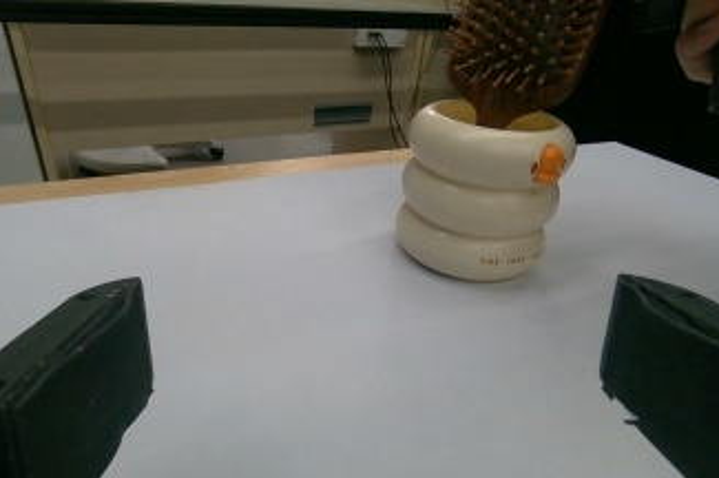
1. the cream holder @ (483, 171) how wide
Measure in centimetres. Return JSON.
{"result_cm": 9.6}
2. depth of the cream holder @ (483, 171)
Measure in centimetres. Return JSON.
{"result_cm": 27.5}
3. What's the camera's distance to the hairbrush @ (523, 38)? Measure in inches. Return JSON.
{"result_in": 10.8}
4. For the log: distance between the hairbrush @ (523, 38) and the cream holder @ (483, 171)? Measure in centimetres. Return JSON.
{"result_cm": 7.9}
